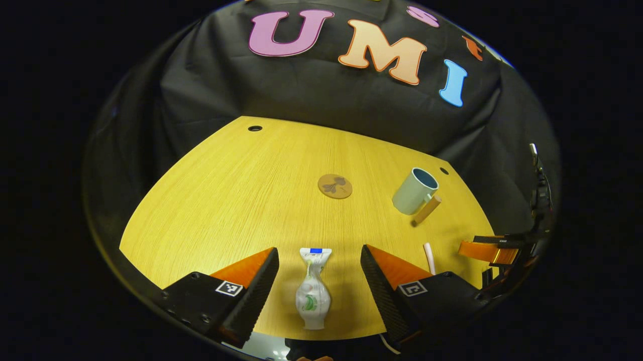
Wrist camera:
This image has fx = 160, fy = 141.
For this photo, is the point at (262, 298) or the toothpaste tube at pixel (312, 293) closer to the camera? The point at (262, 298)
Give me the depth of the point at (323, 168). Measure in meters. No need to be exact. 0.40 meters
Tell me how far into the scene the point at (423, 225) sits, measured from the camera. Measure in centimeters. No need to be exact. 32 centimeters
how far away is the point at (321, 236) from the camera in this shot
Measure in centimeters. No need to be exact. 26 centimeters
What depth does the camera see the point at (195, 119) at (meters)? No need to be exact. 0.50 meters
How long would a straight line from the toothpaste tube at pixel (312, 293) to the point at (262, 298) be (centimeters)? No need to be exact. 11 centimeters
